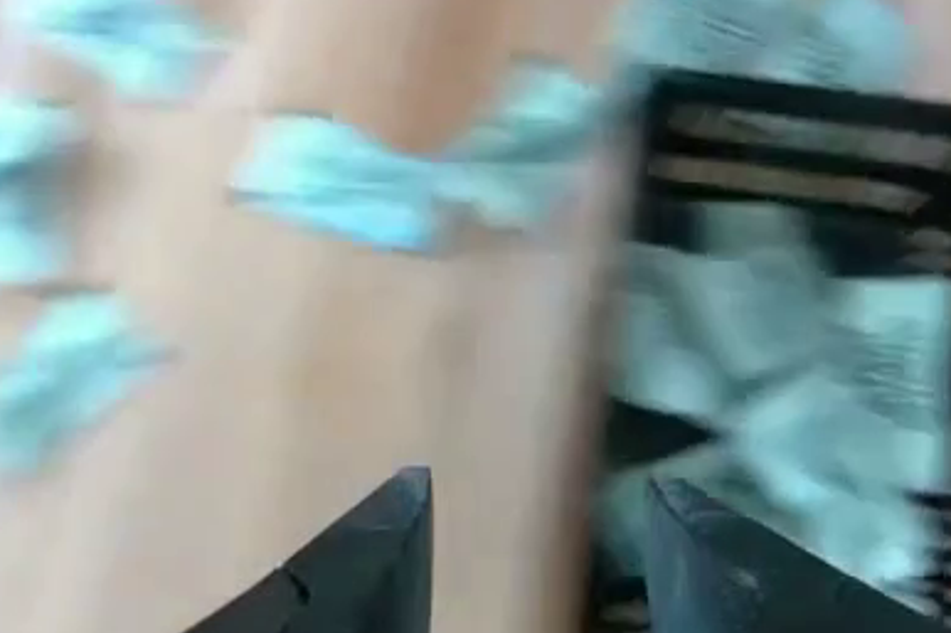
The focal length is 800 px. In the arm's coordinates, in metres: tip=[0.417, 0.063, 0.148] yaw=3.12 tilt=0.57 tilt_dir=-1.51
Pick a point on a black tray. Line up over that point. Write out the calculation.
Black tray: at (917, 183)
Going straight down, the gripper lands at: (535, 536)
Offset right in the picture ≈ 0.115 m
Offset up in the picture ≈ 0.102 m
Picture right, in the arm's axes = (cos(yaw), sin(yaw)) = (cos(3.12), sin(3.12)) = (-1.000, 0.022)
Picture up, in the arm's axes = (-sin(yaw), cos(yaw)) = (-0.022, -1.000)
Move = offset right × picture right + offset up × picture up = 0.115 × (-1.000, 0.022) + 0.102 × (-0.022, -1.000) = (-0.117, -0.099) m
Goal = tip + move = (0.417, 0.063) + (-0.117, -0.099) = (0.300, -0.036) m
Distance to move = √((-0.117)² + (-0.099)²) = 0.153 m
Lined up before moving (within 0.02 m)? 0.153 ≥ 0.02, so no
